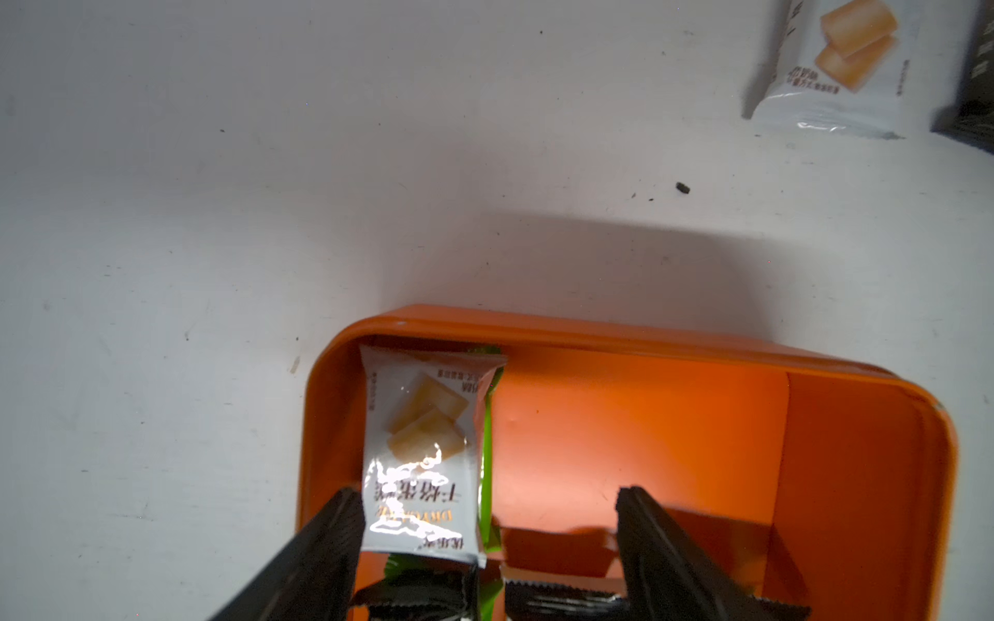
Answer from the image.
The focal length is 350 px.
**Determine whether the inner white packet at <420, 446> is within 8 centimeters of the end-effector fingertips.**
yes

